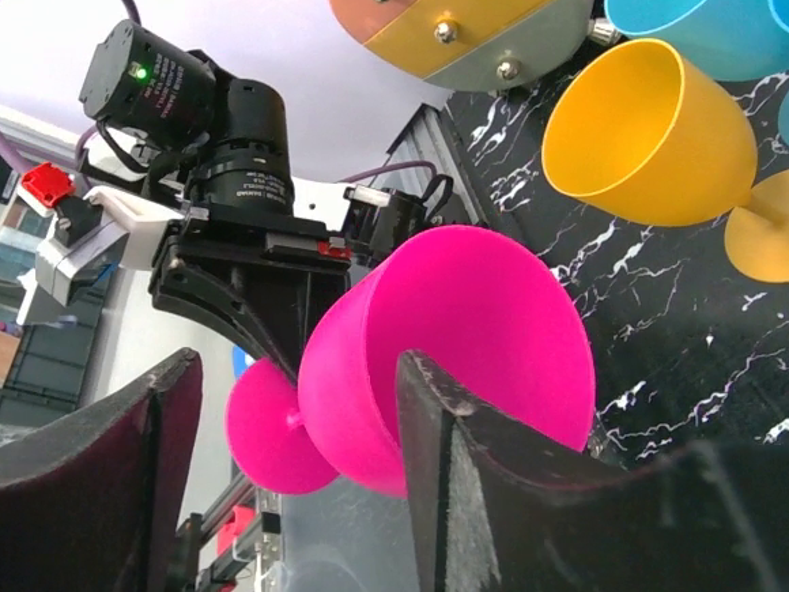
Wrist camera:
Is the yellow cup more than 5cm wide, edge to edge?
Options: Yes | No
Yes
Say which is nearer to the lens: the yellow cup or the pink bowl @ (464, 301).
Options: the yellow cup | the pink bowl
the pink bowl
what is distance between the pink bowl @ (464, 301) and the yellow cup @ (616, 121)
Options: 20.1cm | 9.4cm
20.1cm
